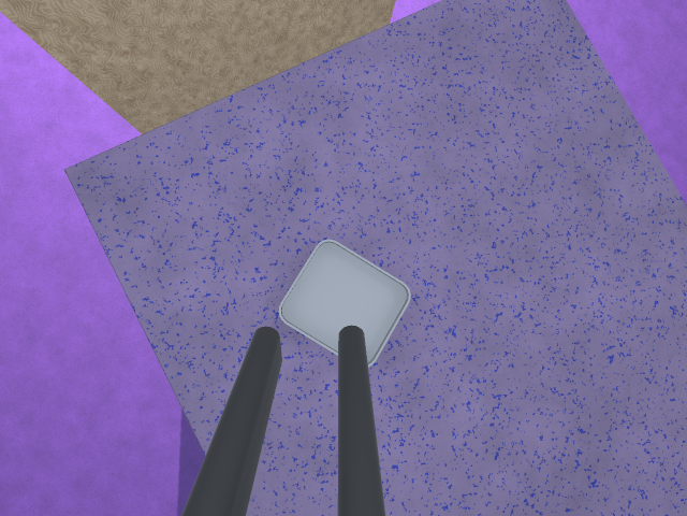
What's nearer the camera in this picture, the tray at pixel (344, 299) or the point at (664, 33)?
the tray at pixel (344, 299)
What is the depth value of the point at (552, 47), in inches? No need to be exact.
16 inches
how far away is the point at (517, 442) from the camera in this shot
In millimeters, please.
355 millimeters
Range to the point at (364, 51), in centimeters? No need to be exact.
38 centimeters
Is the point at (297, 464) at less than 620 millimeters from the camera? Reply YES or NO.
YES
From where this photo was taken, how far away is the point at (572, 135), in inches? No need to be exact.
15 inches
